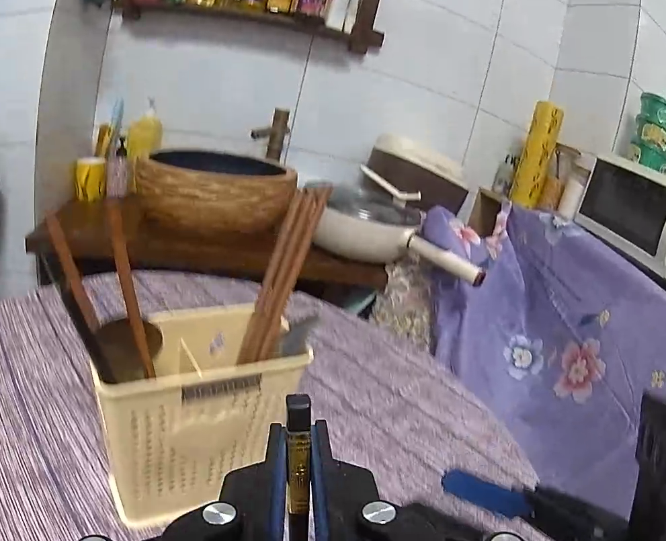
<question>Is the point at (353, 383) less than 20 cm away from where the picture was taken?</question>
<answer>No.</answer>
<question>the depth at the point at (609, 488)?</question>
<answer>62.3 cm.</answer>
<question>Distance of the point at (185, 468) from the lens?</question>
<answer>24.6 cm.</answer>
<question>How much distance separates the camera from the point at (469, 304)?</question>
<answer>88.3 cm.</answer>
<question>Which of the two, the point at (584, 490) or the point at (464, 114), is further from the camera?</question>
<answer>The point at (464, 114).</answer>
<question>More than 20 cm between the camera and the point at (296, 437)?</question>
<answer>No.</answer>
